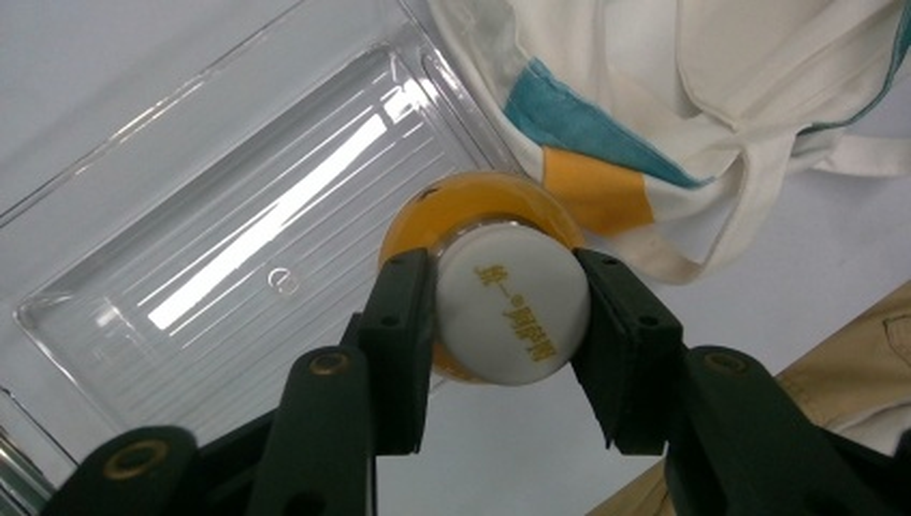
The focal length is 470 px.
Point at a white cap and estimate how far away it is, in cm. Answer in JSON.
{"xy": [510, 276], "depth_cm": 9.0}
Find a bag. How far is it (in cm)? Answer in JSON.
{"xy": [662, 102], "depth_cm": 25.8}
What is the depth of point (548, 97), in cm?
17.2
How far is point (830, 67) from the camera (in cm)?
21.3
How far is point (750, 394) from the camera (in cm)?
6.3
